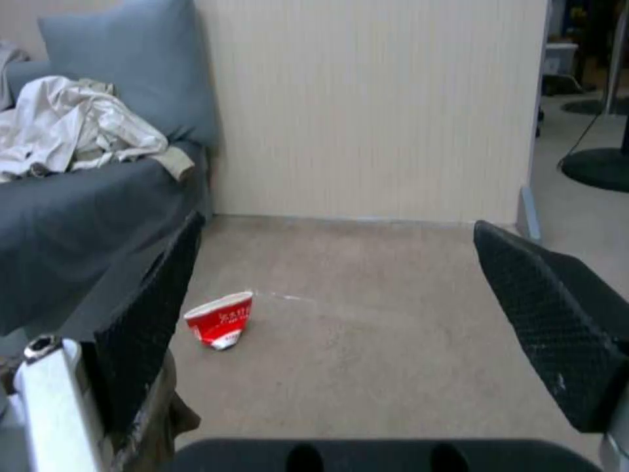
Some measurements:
Prompt: Estimate the distance from the camera to the point at (356, 356). Reply in plain English.
Response: Close to 0.694 metres.

Prompt: Say which is more distant from the camera: the point at (485, 212) or the point at (222, 196). Reply in plain English.
Response: The point at (222, 196).

Prompt: Camera distance of the point at (136, 141)? Reply in plain English.
Response: Close to 1.058 metres.

